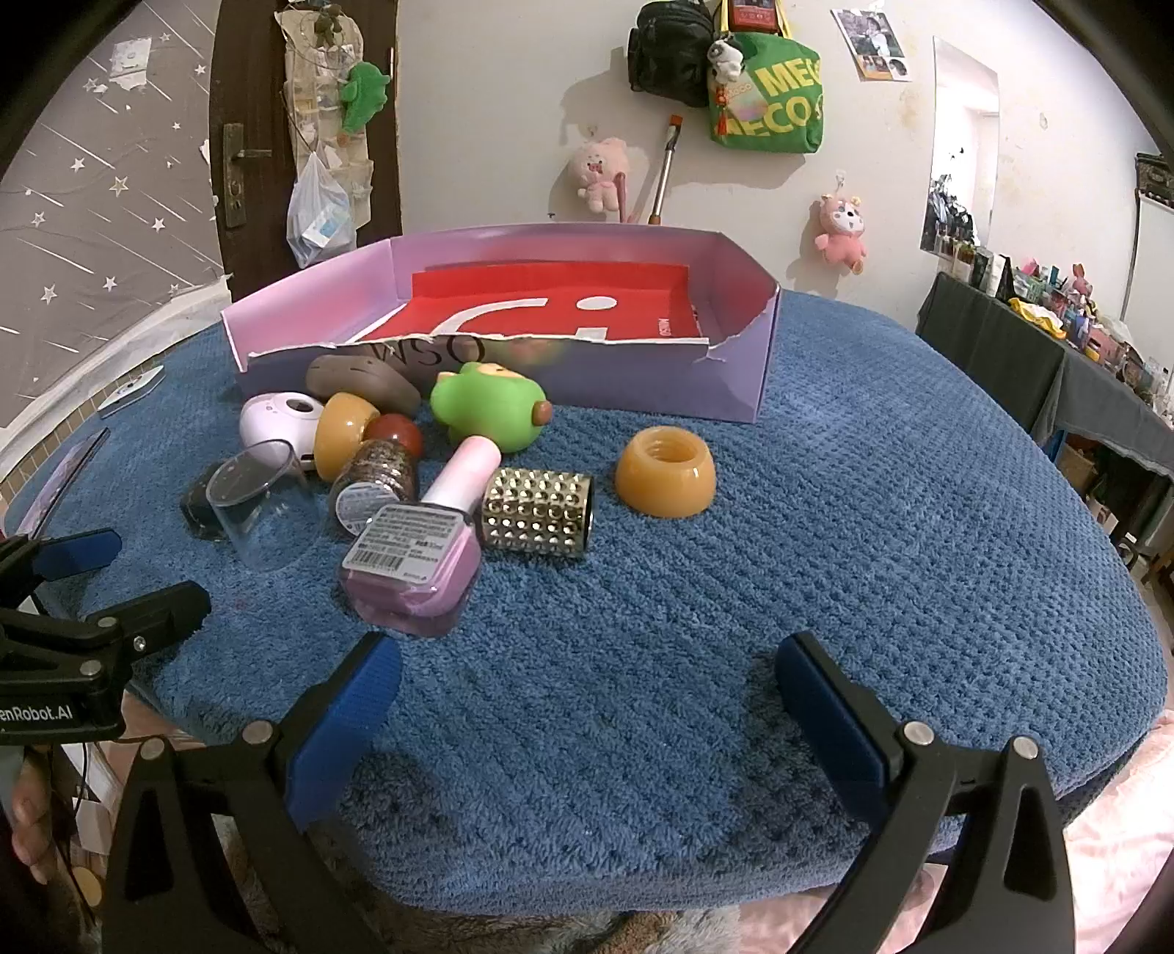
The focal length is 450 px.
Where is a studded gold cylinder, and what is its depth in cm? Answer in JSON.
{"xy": [538, 511], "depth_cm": 12.9}
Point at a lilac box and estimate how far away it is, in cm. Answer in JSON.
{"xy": [734, 382], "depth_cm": 18.7}
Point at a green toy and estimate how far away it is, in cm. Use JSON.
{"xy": [485, 408], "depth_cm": 15.7}
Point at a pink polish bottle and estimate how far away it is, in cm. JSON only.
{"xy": [419, 566], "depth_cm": 11.0}
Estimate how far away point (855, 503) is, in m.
0.158
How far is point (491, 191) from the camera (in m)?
1.152
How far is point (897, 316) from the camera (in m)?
1.175
